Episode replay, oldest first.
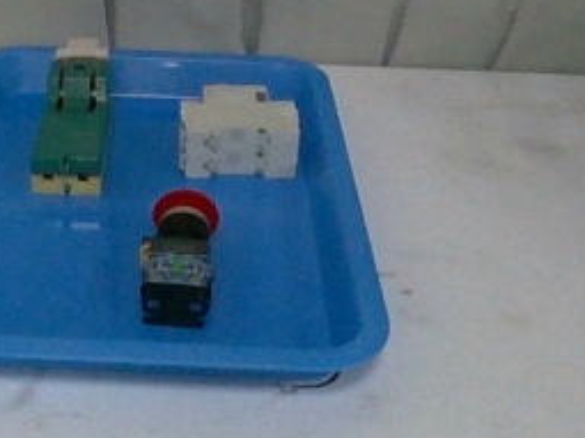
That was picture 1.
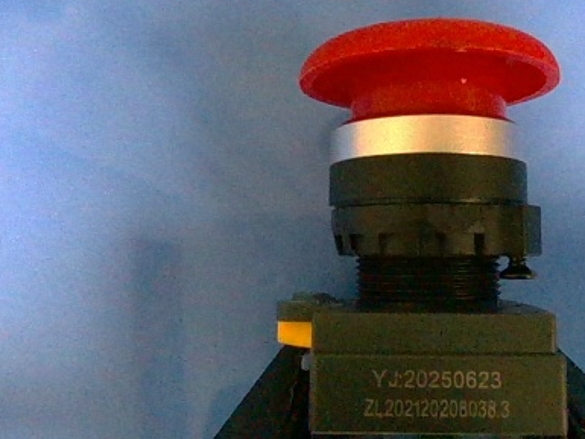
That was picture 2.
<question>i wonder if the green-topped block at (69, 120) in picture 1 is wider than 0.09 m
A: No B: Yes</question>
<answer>A</answer>
